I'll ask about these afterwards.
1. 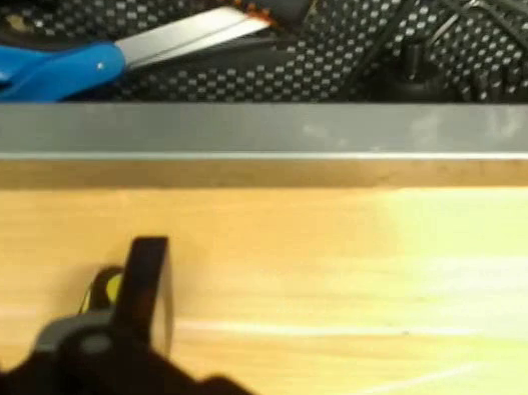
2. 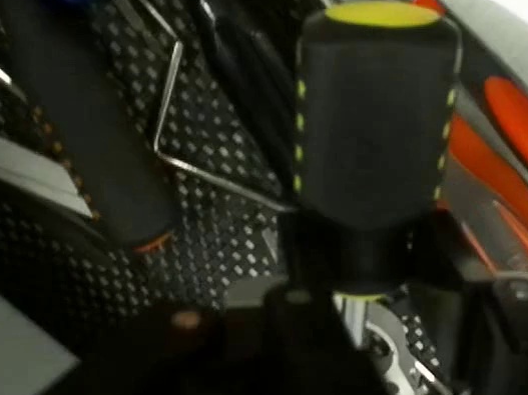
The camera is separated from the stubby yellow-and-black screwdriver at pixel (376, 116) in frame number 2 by 15 cm.
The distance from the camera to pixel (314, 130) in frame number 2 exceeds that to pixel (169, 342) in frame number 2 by 4 cm.
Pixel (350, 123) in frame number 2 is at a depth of 15 cm.
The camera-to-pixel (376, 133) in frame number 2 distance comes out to 15 cm.
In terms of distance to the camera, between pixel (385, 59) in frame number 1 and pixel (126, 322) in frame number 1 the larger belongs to pixel (385, 59) in frame number 1.
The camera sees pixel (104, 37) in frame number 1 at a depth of 38 cm.
